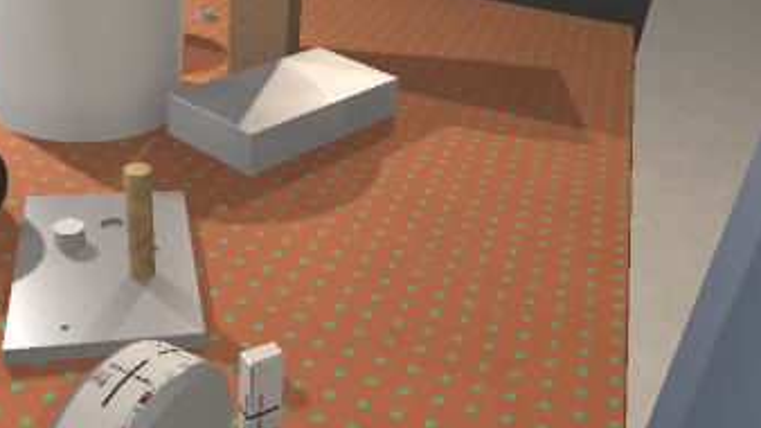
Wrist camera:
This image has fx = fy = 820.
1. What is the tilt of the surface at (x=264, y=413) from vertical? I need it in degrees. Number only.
0
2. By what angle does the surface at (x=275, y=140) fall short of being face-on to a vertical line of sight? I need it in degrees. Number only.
89
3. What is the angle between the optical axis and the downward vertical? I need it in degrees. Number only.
59
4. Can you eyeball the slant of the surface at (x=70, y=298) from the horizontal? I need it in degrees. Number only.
0
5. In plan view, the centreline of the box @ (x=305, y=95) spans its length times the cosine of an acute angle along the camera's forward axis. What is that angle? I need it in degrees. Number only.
34
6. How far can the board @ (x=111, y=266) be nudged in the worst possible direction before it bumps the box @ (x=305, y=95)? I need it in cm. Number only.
6.0
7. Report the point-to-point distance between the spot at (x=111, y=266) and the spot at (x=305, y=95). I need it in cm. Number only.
24.4
